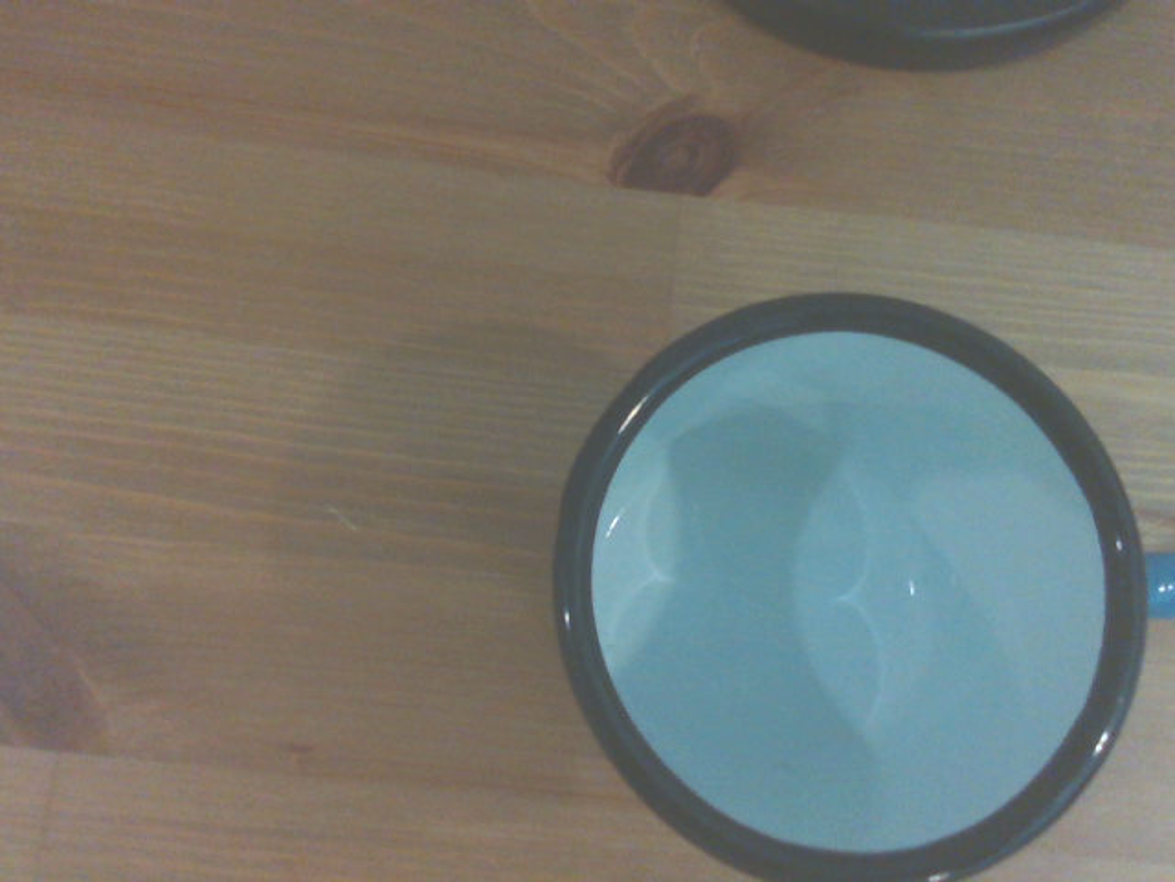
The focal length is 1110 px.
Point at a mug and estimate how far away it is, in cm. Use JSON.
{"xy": [850, 565], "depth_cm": 24.6}
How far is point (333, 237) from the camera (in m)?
0.26
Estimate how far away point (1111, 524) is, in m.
0.17
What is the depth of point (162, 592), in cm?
24.1
